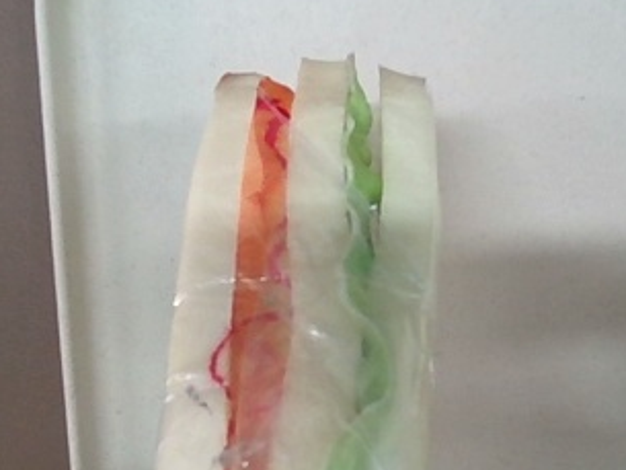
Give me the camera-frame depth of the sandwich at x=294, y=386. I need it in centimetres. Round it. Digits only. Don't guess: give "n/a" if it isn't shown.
12
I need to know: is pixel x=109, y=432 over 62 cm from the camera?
no
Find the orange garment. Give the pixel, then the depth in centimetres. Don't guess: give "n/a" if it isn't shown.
n/a
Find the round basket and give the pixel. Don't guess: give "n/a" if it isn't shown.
n/a
